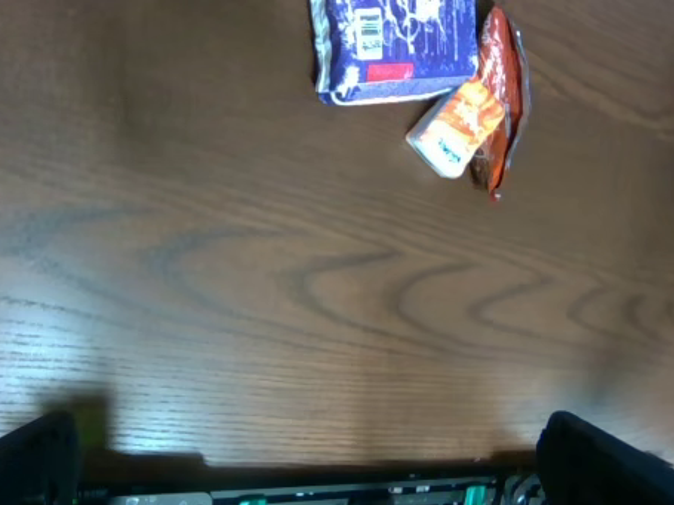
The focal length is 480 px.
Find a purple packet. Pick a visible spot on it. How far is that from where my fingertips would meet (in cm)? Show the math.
Where the fingertips would meet: at (301, 438), depth ≈ 9.5 cm
Purple packet: at (397, 45), depth ≈ 34.7 cm
Ahead = object depth - fingertip depth = 34.7 - 9.5 = 25.2 cm
Right of the fingertips ≈ 6.7 cm
Down from the fingertips ≈ -19.5 cm
Total distance = √(ahead² + right² + down²) = √(25.2² + 6.7² + (-19.5)²) = 32.6 cm
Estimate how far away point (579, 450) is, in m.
0.082
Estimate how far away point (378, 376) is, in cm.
44.4
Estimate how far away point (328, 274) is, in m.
0.410
